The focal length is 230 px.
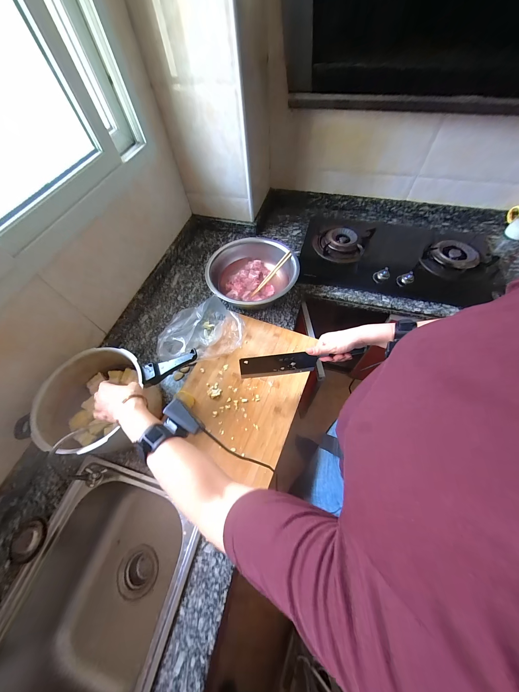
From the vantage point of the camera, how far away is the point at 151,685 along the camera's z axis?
40.6cm

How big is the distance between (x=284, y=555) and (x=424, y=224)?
1.245 metres

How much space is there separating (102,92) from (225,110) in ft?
1.011

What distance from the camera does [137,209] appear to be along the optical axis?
71.8cm

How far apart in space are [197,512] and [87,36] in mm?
970

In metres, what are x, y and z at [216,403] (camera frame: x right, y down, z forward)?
(-0.118, 0.159, 0.629)

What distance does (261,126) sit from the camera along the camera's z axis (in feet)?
2.445

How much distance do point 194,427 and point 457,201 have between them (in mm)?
1218

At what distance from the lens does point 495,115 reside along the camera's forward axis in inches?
25.32

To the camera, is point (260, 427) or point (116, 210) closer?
point (260, 427)

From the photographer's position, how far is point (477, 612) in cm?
10.7

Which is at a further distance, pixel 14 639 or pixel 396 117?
pixel 396 117

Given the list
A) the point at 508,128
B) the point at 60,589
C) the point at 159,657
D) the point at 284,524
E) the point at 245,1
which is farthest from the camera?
the point at 508,128

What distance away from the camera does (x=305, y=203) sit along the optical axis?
3.430ft

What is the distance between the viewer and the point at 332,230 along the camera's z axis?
0.914 m

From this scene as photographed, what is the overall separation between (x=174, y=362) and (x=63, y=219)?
1.490 feet

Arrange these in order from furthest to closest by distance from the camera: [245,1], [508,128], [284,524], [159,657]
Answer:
[508,128], [245,1], [159,657], [284,524]

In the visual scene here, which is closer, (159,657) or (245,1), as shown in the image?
(159,657)

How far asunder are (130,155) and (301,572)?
0.925 meters

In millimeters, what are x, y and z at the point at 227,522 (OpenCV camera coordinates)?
(-33, 182, 235)

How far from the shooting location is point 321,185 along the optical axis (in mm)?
953

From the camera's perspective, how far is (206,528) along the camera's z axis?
0.851ft

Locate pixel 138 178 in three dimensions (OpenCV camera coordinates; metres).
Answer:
(-0.361, -0.502, 0.684)
